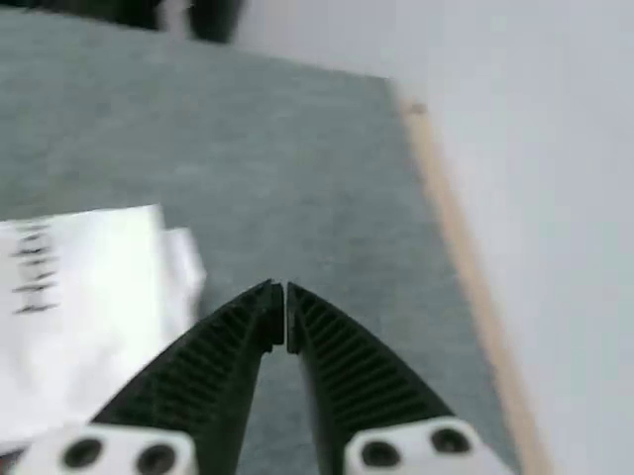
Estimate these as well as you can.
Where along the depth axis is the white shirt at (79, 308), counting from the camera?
11.0 inches.
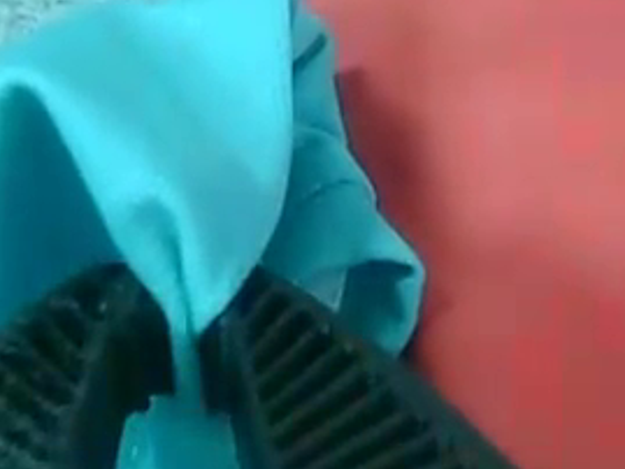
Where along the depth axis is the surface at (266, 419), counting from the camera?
4.1 inches.
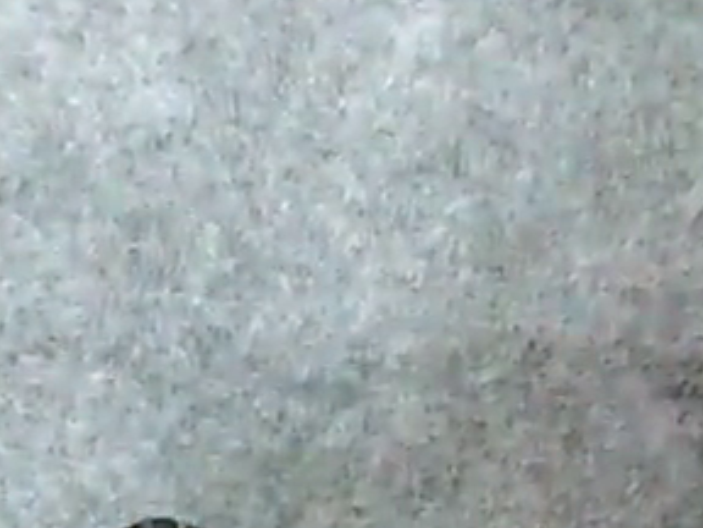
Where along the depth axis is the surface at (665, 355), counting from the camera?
6.3 inches.
